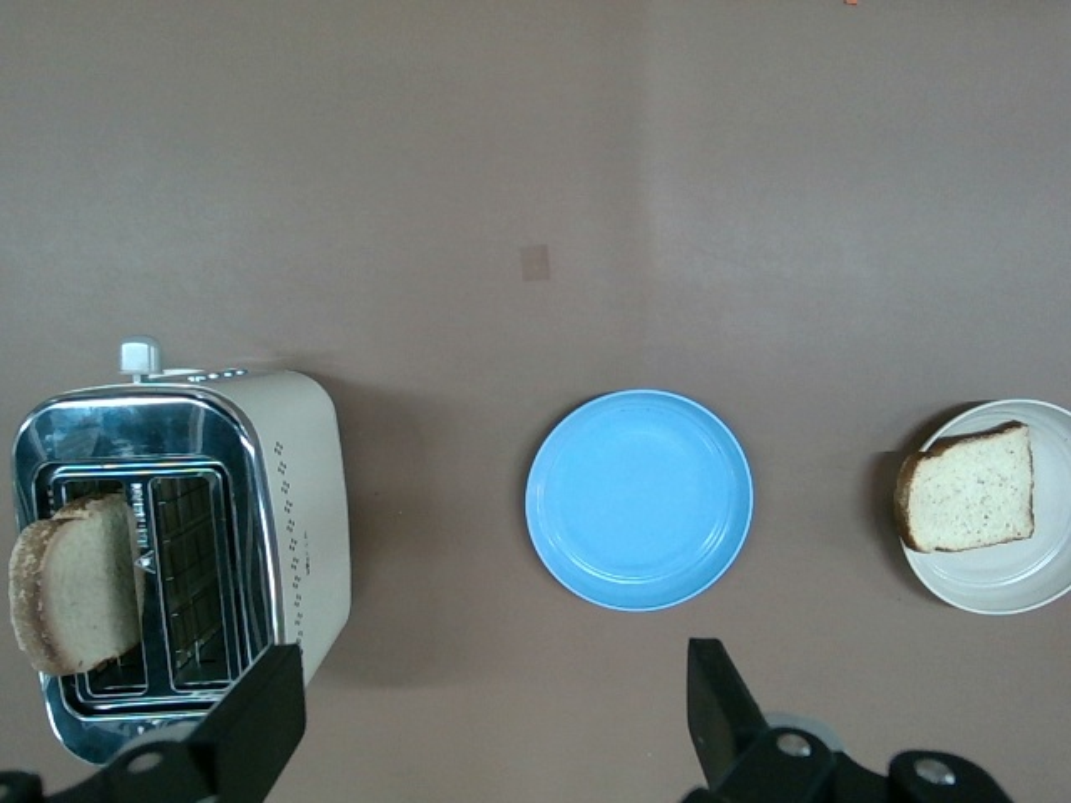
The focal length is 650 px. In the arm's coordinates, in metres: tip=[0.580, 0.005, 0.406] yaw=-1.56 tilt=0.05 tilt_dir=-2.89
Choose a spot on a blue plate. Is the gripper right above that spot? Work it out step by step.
Blue plate: pixel (641, 497)
Going straight down, the gripper lands at: (523, 414)
Gap right in the image ≈ 0.104 m
Gap up in the image ≈ -0.076 m
Image right, in the arm's axes = (cos(yaw), sin(yaw)) = (cos(-1.56), sin(-1.56)) = (0.011, -1.000)
Image up, in the arm's axes = (-sin(yaw), cos(yaw)) = (1.000, 0.011)
Move = gap right · image right + gap up · image up = 0.104 · (0.011, -1.000) + (-0.076) · (1.000, 0.011) = (-0.075, -0.105) m
Target = tip + move = (0.580, 0.005) + (-0.075, -0.105) = (0.505, -0.100) m
Length of the move = √((-0.075)² + (-0.105)²) = 0.129 m
Lined up (within 0.02 m)? 0.129 ≥ 0.02, so no
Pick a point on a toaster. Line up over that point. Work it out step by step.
Toaster: pixel (225, 459)
Going straight down, the gripper lands at: (523, 414)
Gap right in the image ≈ -0.177 m
Gap up in the image ≈ 0.004 m
Image right, in the arm's axes = (cos(yaw), sin(yaw)) = (cos(-1.56), sin(-1.56)) = (0.011, -1.000)
Image up, in the arm's axes = (-sin(yaw), cos(yaw)) = (1.000, 0.011)
Move = gap right · image right + gap up · image up = -0.177 · (0.011, -1.000) + 0.004 · (1.000, 0.011) = (0.002, 0.177) m
Target = tip + move = (0.580, 0.005) + (0.002, 0.177) = (0.582, 0.182) m
Length of the move = √(0.002² + 0.177²) = 0.177 m
Lined up before moving (within 0.02 m)? 0.177 ≥ 0.02, so no
